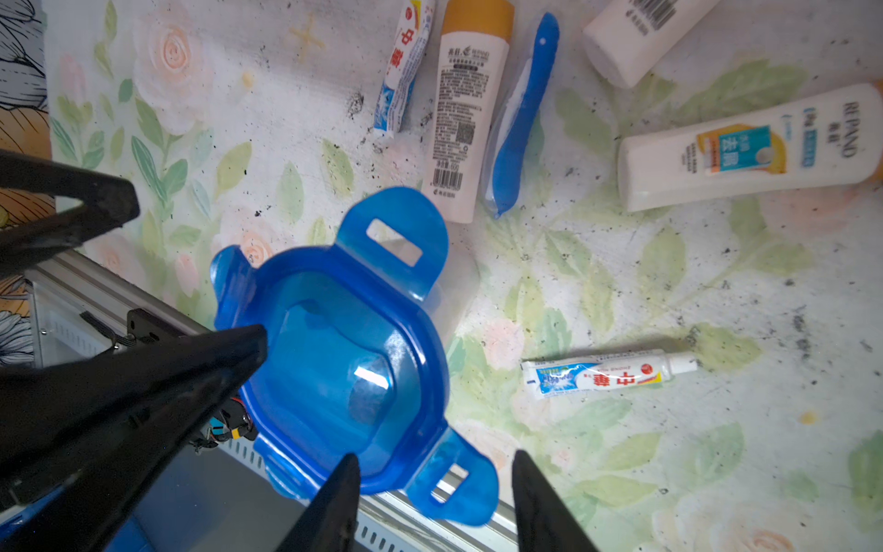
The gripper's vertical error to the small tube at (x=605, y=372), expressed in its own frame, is 0.051 m down.
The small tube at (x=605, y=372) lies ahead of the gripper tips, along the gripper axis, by 0.099 m.
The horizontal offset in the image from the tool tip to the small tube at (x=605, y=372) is 0.113 m to the right.
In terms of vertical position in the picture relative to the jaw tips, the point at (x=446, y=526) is further down.
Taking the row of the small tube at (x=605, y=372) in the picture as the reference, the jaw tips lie below it.
